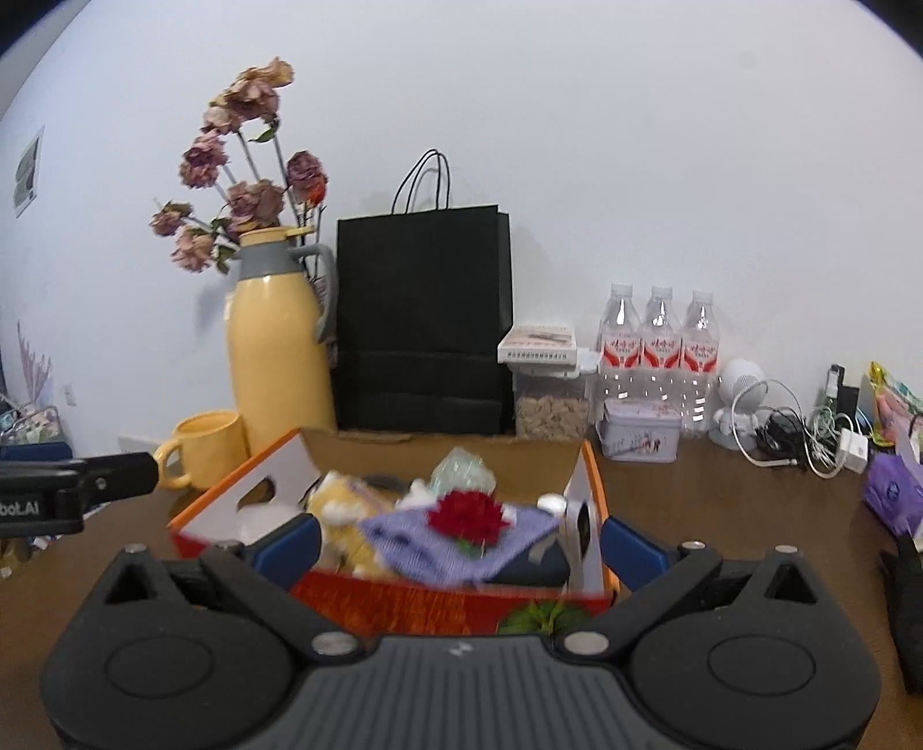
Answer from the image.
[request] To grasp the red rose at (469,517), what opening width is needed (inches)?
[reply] 2.0 inches
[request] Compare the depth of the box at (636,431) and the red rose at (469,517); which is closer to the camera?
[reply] The red rose
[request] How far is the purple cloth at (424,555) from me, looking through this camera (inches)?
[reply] 10.0 inches
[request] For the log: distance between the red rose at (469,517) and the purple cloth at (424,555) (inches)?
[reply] 1.9 inches
